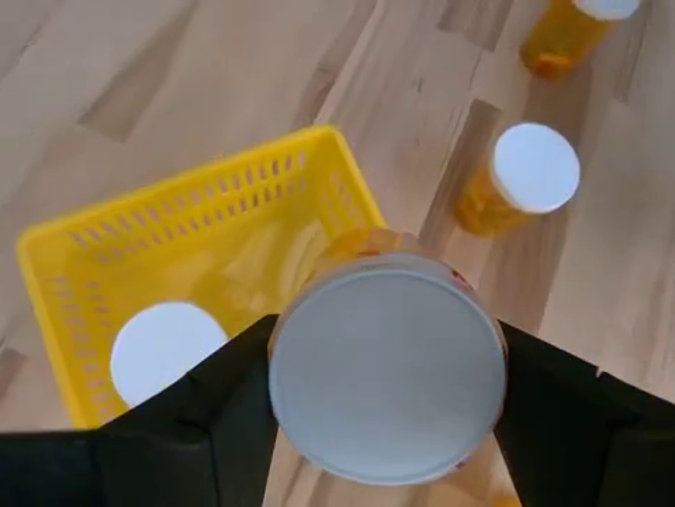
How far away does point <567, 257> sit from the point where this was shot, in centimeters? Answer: 28.2
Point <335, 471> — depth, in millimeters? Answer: 90
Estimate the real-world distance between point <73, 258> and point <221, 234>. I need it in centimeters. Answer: 7.4
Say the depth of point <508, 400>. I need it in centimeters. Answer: 8.6
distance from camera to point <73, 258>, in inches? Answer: 8.6
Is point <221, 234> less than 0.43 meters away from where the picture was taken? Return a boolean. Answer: true
